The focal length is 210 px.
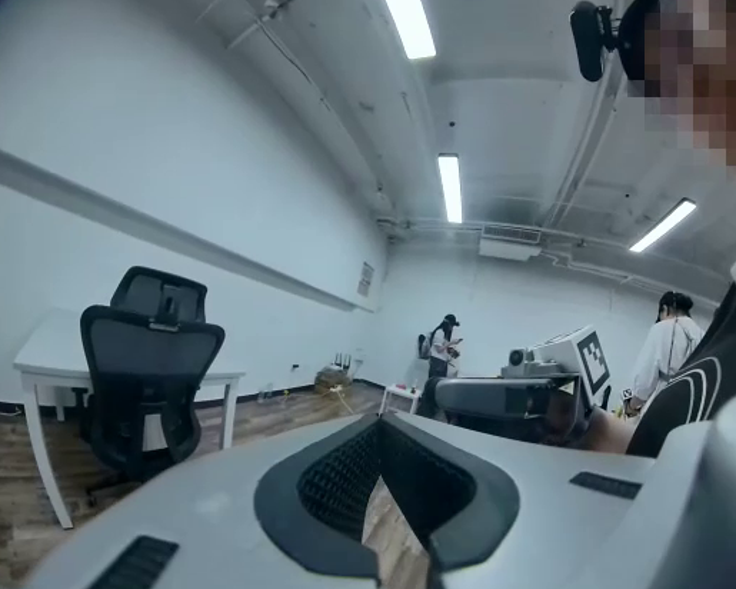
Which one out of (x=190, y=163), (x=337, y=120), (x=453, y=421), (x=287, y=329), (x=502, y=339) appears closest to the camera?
(x=453, y=421)

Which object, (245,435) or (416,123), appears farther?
(416,123)

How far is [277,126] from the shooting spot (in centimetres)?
171.0

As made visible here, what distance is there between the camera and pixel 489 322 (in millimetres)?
3232

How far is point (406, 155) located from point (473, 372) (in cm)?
332.3

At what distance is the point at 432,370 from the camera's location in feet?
9.91

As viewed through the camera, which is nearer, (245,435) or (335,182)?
(245,435)

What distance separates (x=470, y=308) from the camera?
3402 millimetres

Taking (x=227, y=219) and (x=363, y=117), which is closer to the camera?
(x=227, y=219)

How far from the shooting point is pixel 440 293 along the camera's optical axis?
11.969 feet

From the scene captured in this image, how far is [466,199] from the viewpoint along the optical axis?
289.9 centimetres

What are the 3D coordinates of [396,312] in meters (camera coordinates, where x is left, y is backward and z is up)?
(-0.521, -3.891, -0.324)

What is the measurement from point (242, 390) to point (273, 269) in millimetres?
1293

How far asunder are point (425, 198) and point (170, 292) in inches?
127.14

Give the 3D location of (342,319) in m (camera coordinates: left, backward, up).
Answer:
(0.393, -3.254, -0.380)

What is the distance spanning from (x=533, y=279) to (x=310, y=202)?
3.54 metres

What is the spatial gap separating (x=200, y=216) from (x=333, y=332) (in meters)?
2.26

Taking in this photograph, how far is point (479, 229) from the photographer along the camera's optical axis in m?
3.04

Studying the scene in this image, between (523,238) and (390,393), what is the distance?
286.0 centimetres

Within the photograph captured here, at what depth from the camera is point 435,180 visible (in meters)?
2.66

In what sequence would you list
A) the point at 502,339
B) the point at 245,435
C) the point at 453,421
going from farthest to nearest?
1. the point at 502,339
2. the point at 245,435
3. the point at 453,421

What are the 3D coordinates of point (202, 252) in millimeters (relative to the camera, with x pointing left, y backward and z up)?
(1292, -1450, 346)

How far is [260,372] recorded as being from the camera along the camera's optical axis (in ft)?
6.93
